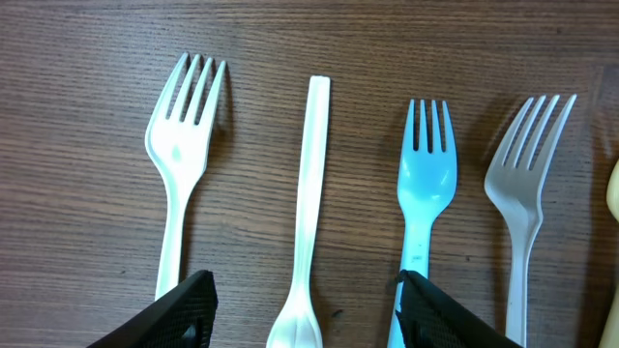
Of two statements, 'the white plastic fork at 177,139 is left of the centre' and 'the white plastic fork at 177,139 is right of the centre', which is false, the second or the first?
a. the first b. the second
b
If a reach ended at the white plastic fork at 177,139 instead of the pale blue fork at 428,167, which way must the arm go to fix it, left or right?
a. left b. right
b
